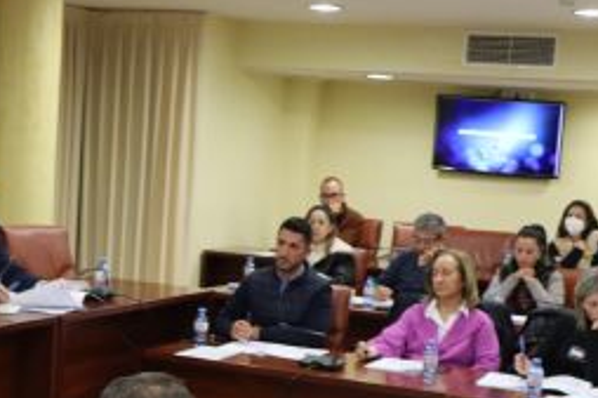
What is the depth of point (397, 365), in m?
5.008
